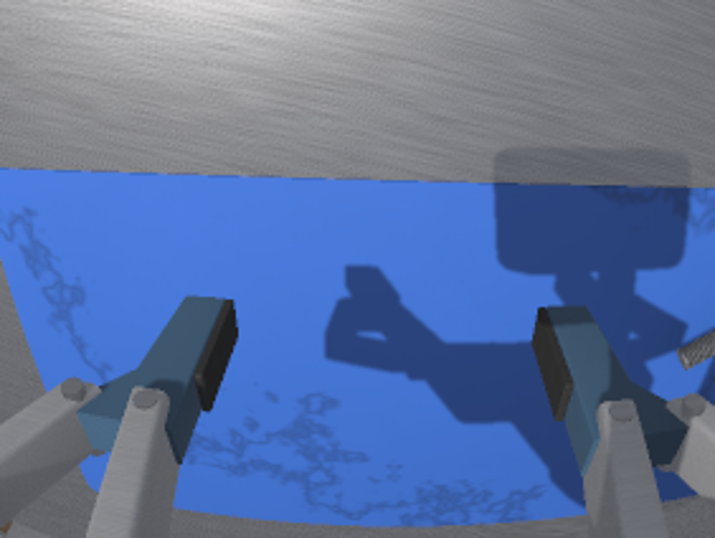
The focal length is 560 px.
Which one is more in the foreground, the spot at pixel (551, 277) or the spot at pixel (515, 491)? Return JSON.
Answer:
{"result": "spot at pixel (551, 277)"}
Which one is more in the foreground, the spot at pixel (102, 77) or the spot at pixel (523, 521)? Return JSON.
Answer:
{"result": "spot at pixel (102, 77)"}
How far away does the spot at pixel (399, 97) sit from the point where this was shot, in centimeters? Return JSON.
Answer:
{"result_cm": 18.6}
What depth does the camera see the spot at pixel (640, 199) at, in centimeters? Return JSON.
Answer:
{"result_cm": 20.1}
How far is the spot at pixel (551, 277) to the spot at pixel (102, 77), in centimeters? Return JSON.
Answer:
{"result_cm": 19.4}
How far away does the spot at pixel (176, 189) sit from the point where this was shot, in centimeters? Return JSON.
Answer:
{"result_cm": 20.6}
If you stretched a string from the spot at pixel (640, 199) straight to the spot at pixel (523, 521), how long would it be, in centimeters? Return JSON.
Answer:
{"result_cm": 21.7}
Give me the direct distance from the spot at pixel (515, 491) to the spot at pixel (176, 189). In centimeters, please. Return JSON.
Answer:
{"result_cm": 24.1}
